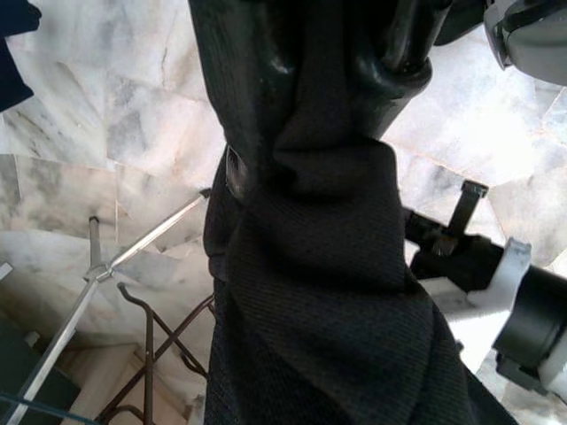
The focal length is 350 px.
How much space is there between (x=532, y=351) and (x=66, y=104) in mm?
1111

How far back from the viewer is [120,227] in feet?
3.869

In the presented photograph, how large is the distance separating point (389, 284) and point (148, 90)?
0.971m

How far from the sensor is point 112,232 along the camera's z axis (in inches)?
47.19

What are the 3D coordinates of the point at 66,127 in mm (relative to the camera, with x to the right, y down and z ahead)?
(-606, -257, 991)

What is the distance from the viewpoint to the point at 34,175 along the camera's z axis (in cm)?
110.4

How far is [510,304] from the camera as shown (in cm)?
18.2

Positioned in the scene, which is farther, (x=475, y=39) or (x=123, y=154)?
(x=123, y=154)

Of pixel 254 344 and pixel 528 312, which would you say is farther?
pixel 528 312

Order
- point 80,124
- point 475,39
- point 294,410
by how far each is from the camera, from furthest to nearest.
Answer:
point 80,124 → point 475,39 → point 294,410

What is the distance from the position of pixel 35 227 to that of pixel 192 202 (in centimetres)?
65.8

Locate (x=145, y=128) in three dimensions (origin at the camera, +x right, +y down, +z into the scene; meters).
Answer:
(-0.369, -0.245, 0.957)

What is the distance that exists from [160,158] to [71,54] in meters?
0.324

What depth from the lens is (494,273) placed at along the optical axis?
0.194 meters

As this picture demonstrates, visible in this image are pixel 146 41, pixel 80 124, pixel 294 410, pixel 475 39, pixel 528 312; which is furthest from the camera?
pixel 80 124

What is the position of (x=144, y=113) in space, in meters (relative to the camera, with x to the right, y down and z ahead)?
(-0.362, -0.278, 0.933)

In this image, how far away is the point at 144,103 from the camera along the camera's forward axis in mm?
917

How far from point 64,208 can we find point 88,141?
0.299m

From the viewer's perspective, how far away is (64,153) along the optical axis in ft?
3.418

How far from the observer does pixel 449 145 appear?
2.799 ft

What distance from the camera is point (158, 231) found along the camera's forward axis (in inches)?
37.57

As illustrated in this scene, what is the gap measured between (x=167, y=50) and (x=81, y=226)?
69.8 centimetres

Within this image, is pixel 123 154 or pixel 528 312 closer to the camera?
pixel 528 312
